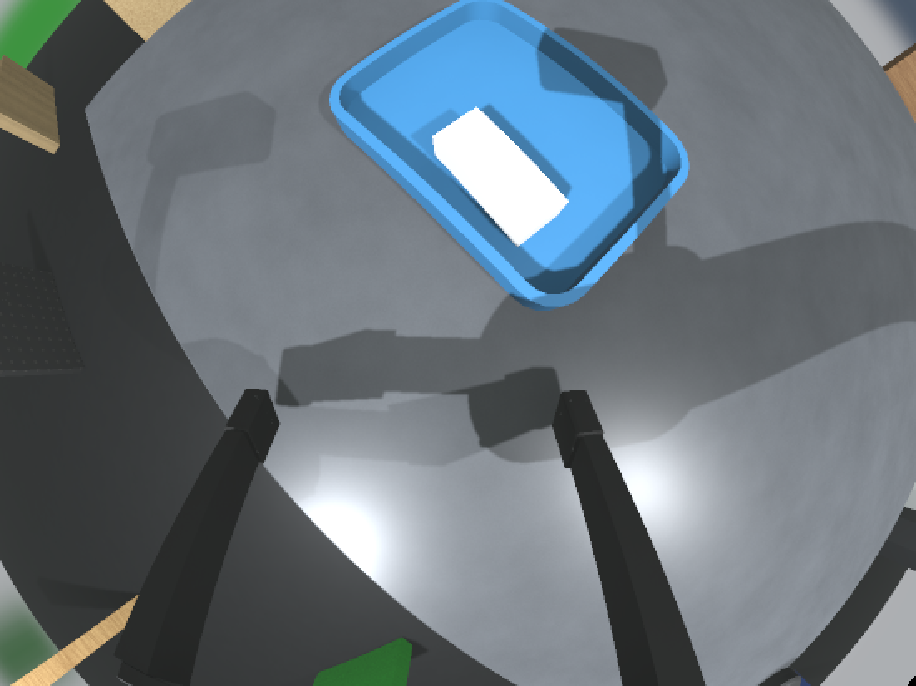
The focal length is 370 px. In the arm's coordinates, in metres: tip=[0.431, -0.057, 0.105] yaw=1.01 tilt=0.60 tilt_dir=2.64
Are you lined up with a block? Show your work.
Block: at (497, 175)
Spot straight below the gripper: (414, 407)
Gap right in the image ≈ 0.033 m
Gap up in the image ≈ 0.088 m
Image right, in the arm's axes = (cos(yaw), sin(yaw)) = (cos(1.01), sin(1.01)) = (0.532, 0.847)
Image up, in the arm's axes = (-sin(yaw), cos(yaw)) = (-0.847, 0.532)
Move = gap right × image right + gap up × image up = 0.033 × (0.532, 0.847) + 0.088 × (-0.847, 0.532) = (-0.057, 0.075) m
Target = tip + move = (0.431, -0.057) + (-0.057, 0.075) = (0.374, 0.018) m
Length of the move = √((-0.057)² + 0.075²) = 0.094 m
Lined up (within 0.02 m)? 0.094 ≥ 0.02, so no
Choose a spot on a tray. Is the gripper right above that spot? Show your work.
Tray: at (541, 115)
Spot straight below the gripper: (414, 407)
Gap right in the image ≈ 0.058 m
Gap up in the image ≈ 0.128 m
Image right, in the arm's axes = (cos(yaw), sin(yaw)) = (cos(1.01), sin(1.01)) = (0.532, 0.847)
Image up, in the arm's axes = (-sin(yaw), cos(yaw)) = (-0.847, 0.532)
Move = gap right × image right + gap up × image up = 0.058 × (0.532, 0.847) + 0.128 × (-0.847, 0.532) = (-0.078, 0.117) m
Target = tip + move = (0.431, -0.057) + (-0.078, 0.117) = (0.353, 0.060) m
Length of the move = √((-0.078)² + 0.117²) = 0.141 m
Lined up (within 0.02 m)? 0.141 ≥ 0.02, so no
